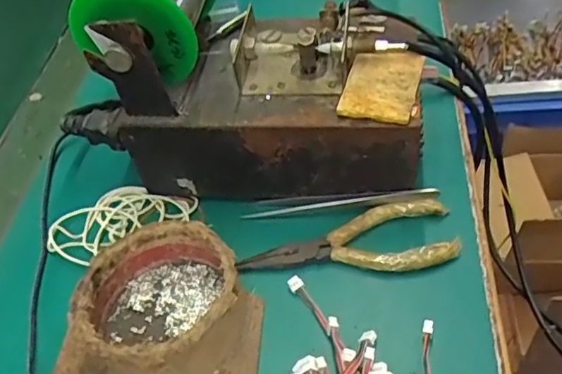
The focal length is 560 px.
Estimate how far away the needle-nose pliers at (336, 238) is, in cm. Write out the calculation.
Edge pixels: (238, 270), (457, 240)
Physical size across the view ≈ 13.5 cm
Size in pixels = sqrt((457 - 238)^2 + (270 - 240)^2) = 221 px
Distance = focal length * physical size / size in pixels = 560 * 13.5 / 221 = 34.2 cm
